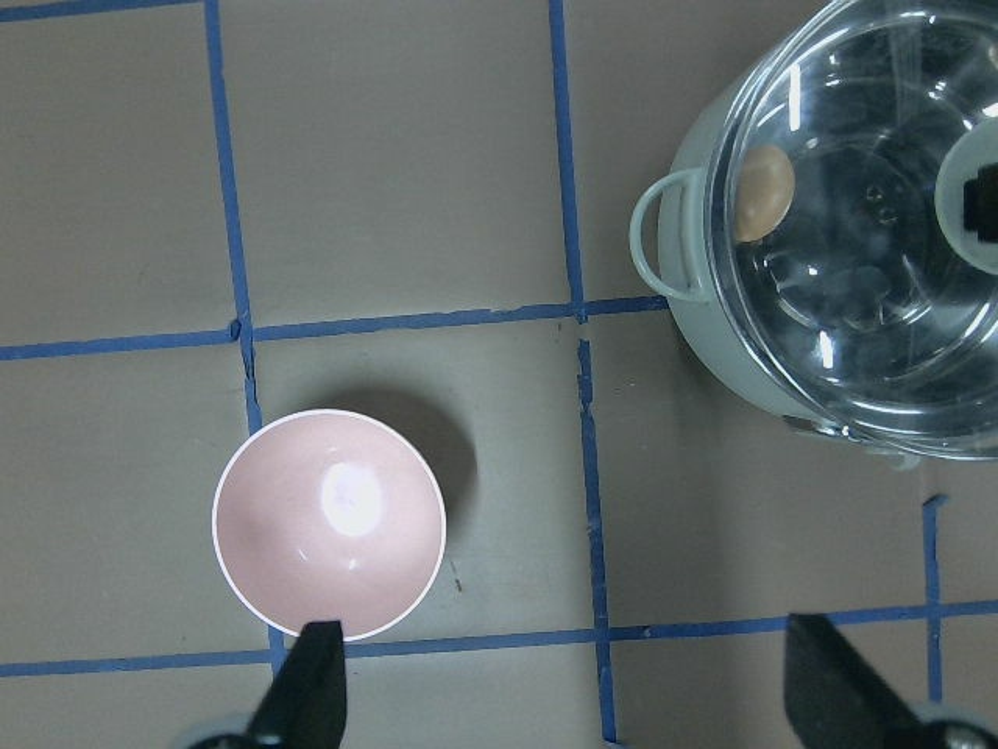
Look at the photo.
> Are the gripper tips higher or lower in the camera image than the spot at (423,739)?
In the camera image, the gripper tips appear higher than the spot at (423,739).
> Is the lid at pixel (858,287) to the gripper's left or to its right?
Pretty sure it's right.
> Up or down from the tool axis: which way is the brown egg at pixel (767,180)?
In the gripper's frame, the vertical direction toward the brown egg at pixel (767,180) is up.
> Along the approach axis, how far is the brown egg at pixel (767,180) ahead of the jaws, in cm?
That'd be 29 cm.
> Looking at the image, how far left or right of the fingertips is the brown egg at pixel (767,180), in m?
0.14 m to the right, more or less.
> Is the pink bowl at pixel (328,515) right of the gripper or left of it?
Confirmed: left.
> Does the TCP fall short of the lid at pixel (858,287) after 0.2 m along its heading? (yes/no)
Yes
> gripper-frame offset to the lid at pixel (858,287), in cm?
The fingertips will meet the lid at pixel (858,287) after a gripper-frame move of 21 cm to the right, 8 cm up and 32 cm forward.
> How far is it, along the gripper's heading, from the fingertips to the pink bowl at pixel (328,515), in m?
I'd say 0.35 m.
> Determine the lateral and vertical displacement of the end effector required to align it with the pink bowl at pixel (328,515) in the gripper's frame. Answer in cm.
It's 14 cm to the left and 8 cm down.
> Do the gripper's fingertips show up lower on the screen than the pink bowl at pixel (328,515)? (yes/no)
Yes.
